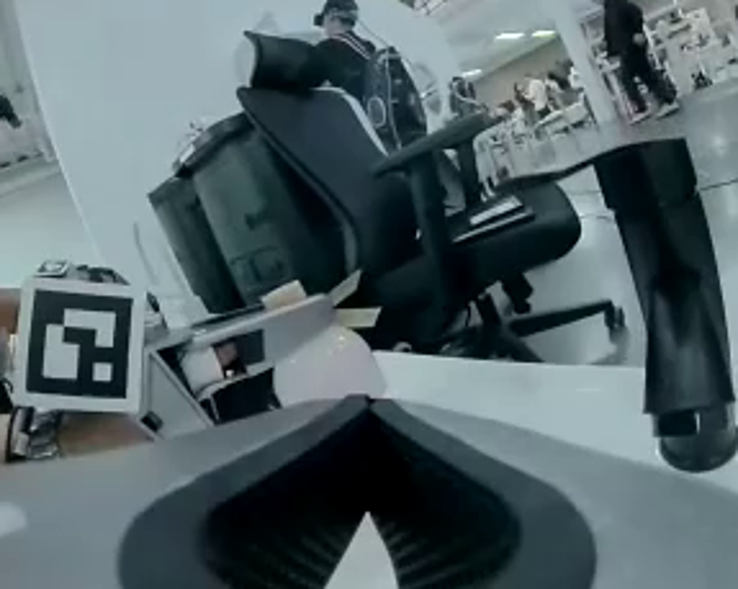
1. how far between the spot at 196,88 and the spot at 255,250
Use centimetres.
about 151.5cm
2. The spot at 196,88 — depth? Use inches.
about 80.4in
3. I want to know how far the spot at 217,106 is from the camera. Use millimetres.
about 2143mm
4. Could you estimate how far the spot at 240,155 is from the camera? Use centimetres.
about 110.7cm
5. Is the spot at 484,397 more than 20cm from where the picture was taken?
yep
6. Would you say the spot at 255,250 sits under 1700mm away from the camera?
yep
